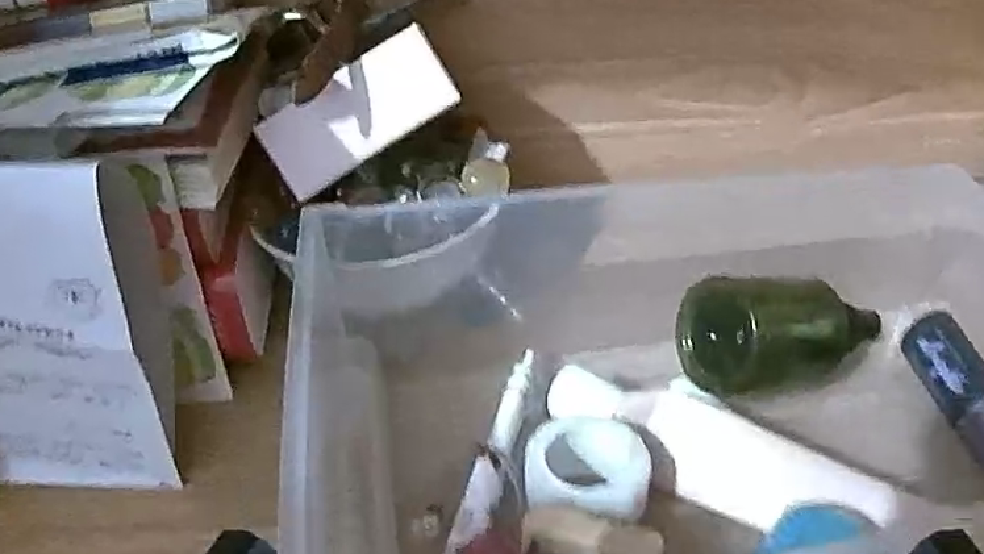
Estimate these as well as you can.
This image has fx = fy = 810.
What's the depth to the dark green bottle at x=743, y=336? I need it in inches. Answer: 10.9 in
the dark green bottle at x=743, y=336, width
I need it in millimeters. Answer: 39 mm
